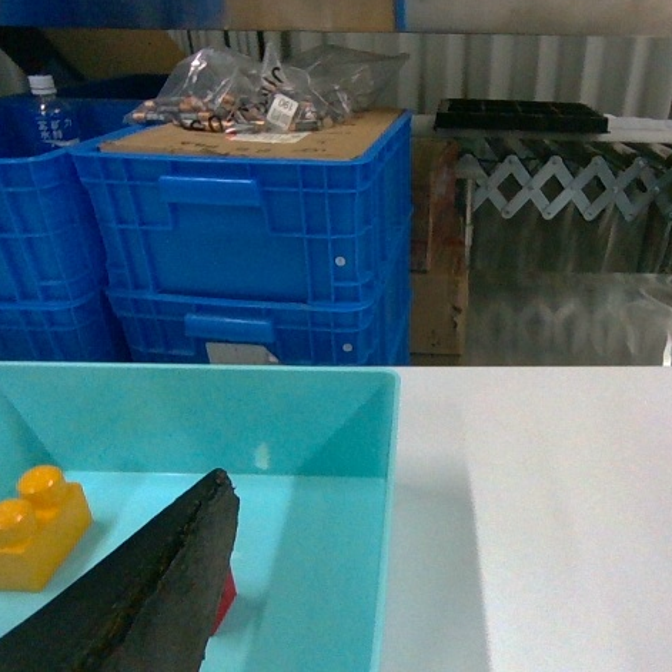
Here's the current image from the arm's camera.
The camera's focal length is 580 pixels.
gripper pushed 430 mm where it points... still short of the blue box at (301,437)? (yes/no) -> No.
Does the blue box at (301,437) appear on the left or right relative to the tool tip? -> Left.
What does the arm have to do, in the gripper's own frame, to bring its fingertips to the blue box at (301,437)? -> 101 mm left, 215 mm down, 270 mm forward.
